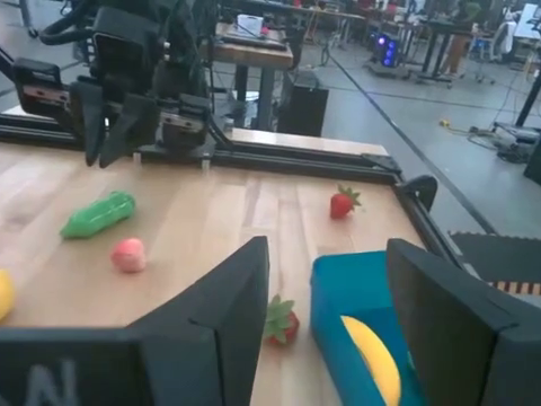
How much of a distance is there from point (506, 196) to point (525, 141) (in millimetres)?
1265

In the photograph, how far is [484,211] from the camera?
2399 millimetres

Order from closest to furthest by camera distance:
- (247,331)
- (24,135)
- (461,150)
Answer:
(247,331)
(24,135)
(461,150)

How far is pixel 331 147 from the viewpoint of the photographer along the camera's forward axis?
2.344 feet

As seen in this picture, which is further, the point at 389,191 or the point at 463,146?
the point at 463,146

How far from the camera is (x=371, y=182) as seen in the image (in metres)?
0.613

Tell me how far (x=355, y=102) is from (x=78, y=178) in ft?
14.368

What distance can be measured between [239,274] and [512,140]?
4.292 m

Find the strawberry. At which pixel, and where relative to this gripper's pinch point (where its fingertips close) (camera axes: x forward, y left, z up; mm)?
(281, 321), offset (202, 7, -83)

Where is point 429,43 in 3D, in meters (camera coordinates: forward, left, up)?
(5.116, -2.290, 2.289)

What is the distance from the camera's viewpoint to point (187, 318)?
6.2cm

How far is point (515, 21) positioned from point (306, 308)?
600.6 cm

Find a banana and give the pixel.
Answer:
(372,360)

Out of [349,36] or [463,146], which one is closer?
[463,146]

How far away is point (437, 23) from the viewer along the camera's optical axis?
4998mm

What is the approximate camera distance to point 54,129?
611mm

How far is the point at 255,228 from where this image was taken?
0.467 m

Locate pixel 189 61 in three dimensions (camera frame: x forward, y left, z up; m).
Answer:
(0.501, 0.109, 0.192)

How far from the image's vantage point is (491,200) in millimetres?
2575
